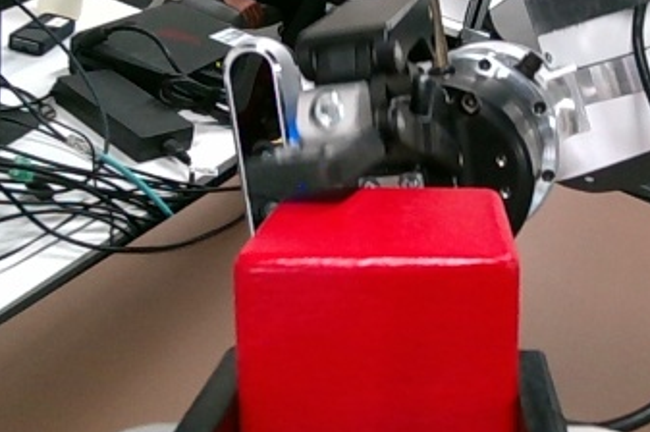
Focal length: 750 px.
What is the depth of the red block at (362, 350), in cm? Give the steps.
Physical size: about 4.8 cm
Edge pixels: (238, 350), (515, 350)
Apparent size = 515 - 238 = 277 px
Depth = focal length * physical size / apparent size = 750 * 4.8 / 277 = 13.0 cm
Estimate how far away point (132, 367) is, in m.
0.61
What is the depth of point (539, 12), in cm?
38.3
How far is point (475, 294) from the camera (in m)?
0.13
